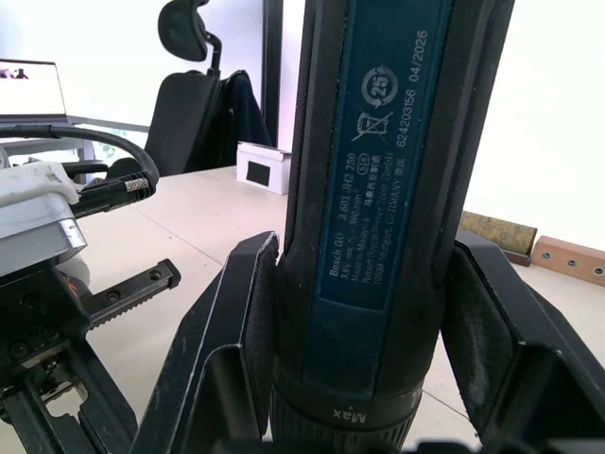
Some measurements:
Prompt: Where along the depth axis is the screwdriver at pixel (377, 189), counting from the camera (centimetres)? Round it. Answer in JSON.
Response: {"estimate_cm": 6}

Prompt: Give the 3D distance separating the surface at (487, 287) and the screwdriver at pixel (377, 189). Measure in centimetres. Round it. Answer in JSON.
Response: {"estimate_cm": 3}

Prompt: how far away is the surface at (323, 232) from the surface at (410, 289)
Measure in centimetres. Round it. Answer in JSON.
Response: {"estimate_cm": 2}

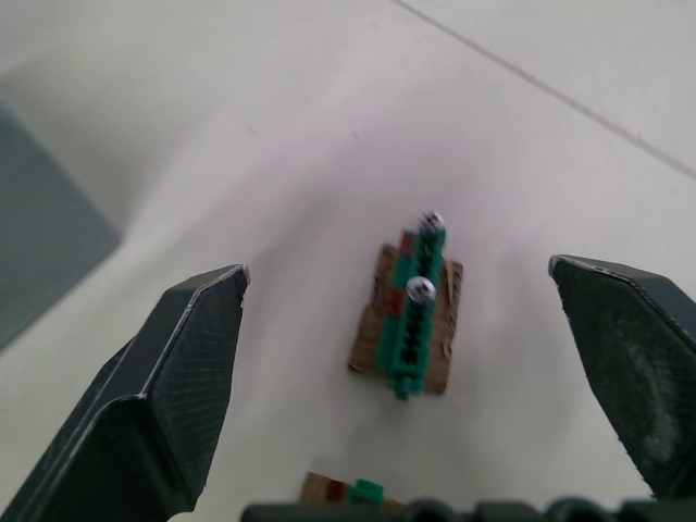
Prompt: Where along the depth axis is the surface at (684, 451), counting from the camera (centimetres)? Round it. Answer in JSON.
Response: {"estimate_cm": 6}

Prompt: Give the 3D distance separating the surface at (628, 302) and the small green circuit board at pixel (410, 317). Measure in centimetres. Round it. Answer in JSON.
Response: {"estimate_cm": 5}

Prompt: how far away is the surface at (97, 278) from the surface at (633, 353)
Measure in centimetres. Round it. Answer in JSON.
Response: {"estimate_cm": 14}

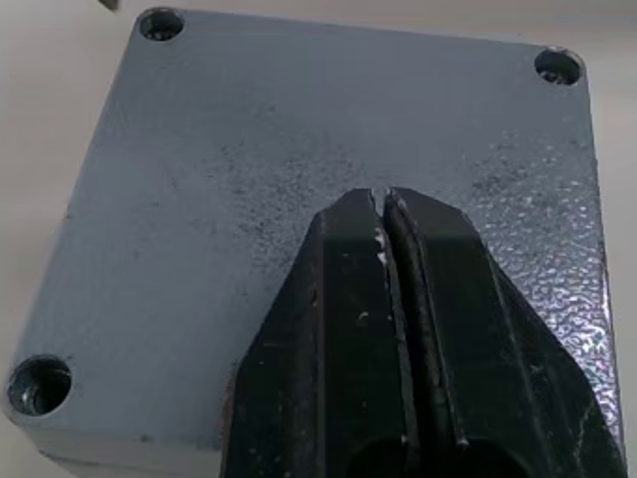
Prompt: Where along the depth axis is the surface at (251, 402), counting from the camera (centimetres)? Round it. Answer in JSON.
Response: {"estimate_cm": 6}

Prompt: Give the 3D distance separating the surface at (509, 318) and the surface at (344, 210). Measure in centimetres. Round it. Answer in JSON.
Response: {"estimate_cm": 3}

Prompt: how far away is the grey lid at pixel (253, 150) from the box at pixel (131, 477)
Measure in centimetres. Round it. Answer in JSON.
Response: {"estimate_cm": 5}

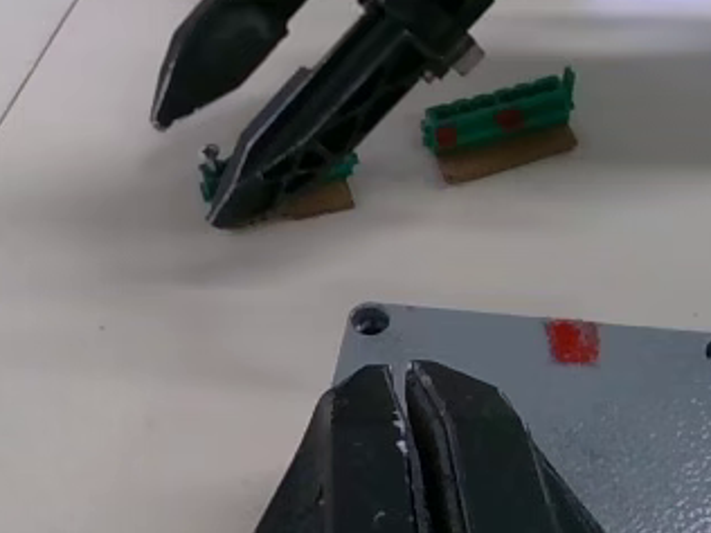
Prompt: Where along the depth axis is the surface at (394, 205), counting from the camera (centimetres)? Round it. Answer in JSON.
Response: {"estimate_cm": 25}

Prompt: Give the 3D distance separating the surface at (415, 194) and the surface at (635, 507). Measure in centimetres. Round it. Answer in JSON.
Response: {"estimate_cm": 13}

Prompt: how far away is the surface at (565, 369) from the surface at (394, 205)
Measure in centimetres. Round it. Answer in JSON.
Response: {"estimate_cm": 11}

